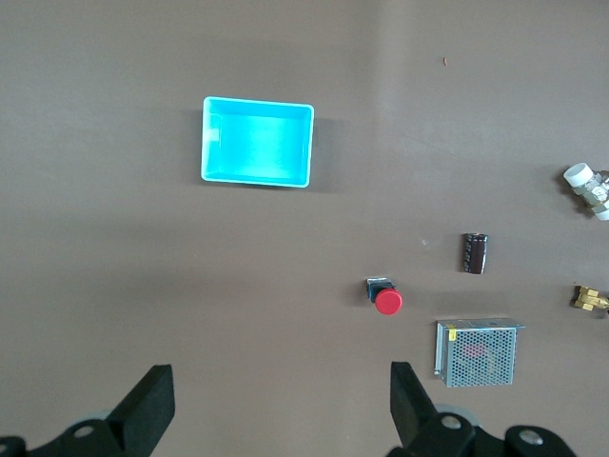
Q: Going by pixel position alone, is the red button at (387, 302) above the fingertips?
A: Yes
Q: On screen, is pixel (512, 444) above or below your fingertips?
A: Below
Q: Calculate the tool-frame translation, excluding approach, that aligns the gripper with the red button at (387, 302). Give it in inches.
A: Right: 4.8 inches, then down: 2.6 inches
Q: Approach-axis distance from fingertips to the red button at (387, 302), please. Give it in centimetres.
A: 35.0 centimetres
